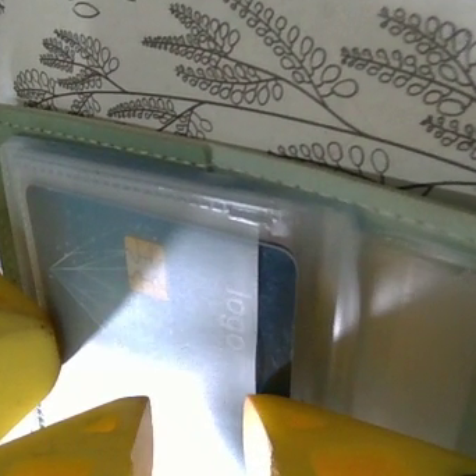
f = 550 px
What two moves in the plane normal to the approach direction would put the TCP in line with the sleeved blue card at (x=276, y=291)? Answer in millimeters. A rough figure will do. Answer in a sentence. Depth aside, aligning with the sleeved blue card at (x=276, y=291) needs a move of 12mm right and 24mm up.
